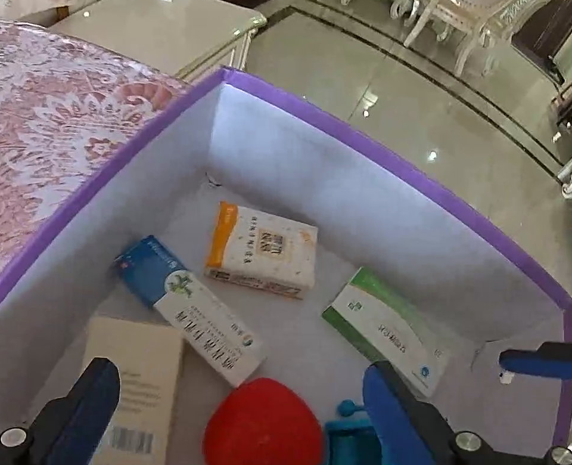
(1) From the camera's point of view, how much farther is the point at (357, 201) than the point at (412, 417)?
Solution: Just about 162 mm.
(2) is the point at (3, 247) behind the point at (63, 439) depth-wise
Solution: yes
(3) Of the point at (74, 96) and the point at (282, 264), which one is farther from the camera?
Solution: The point at (74, 96) is deeper.
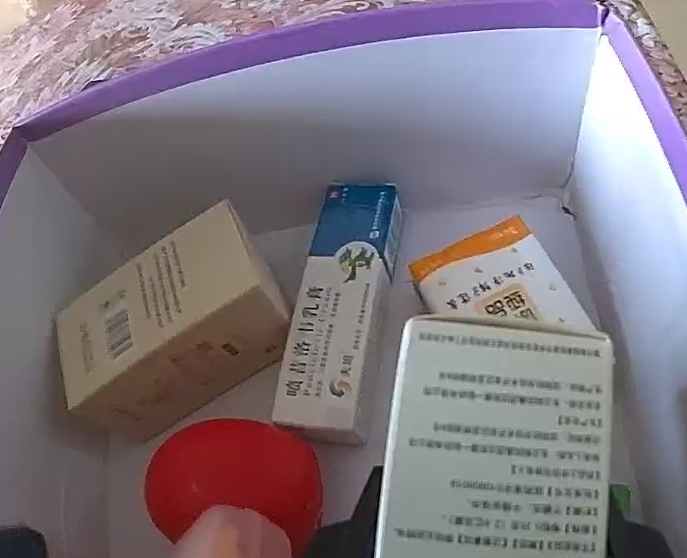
(4) is the point at (583, 216) behind the point at (424, 329) depth-wise
Solution: yes
(5) Of the point at (291, 56) and the point at (188, 228), which one is farther from the camera?
Solution: The point at (188, 228) is deeper.
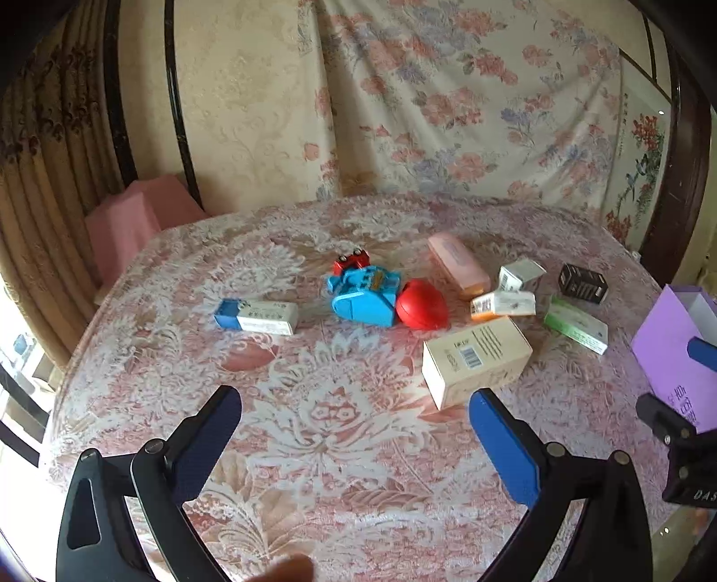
(6) is the point at (387, 309) behind the point at (220, 414) depth-wise
Solution: yes
(7) Of the point at (175, 219) and the point at (146, 191), which one is farther from the camera?
Solution: The point at (175, 219) is deeper.
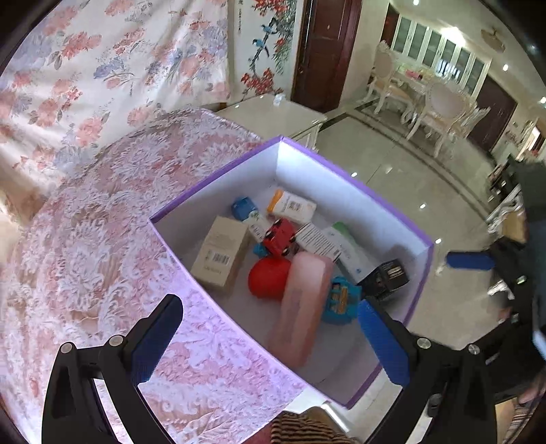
(8) is the point at (158, 192) behind the point at (181, 367) depth-wise
Solution: yes
(9) Of the point at (169, 389) and the point at (397, 340), which one is farther from the camera?
Solution: The point at (169, 389) is deeper.
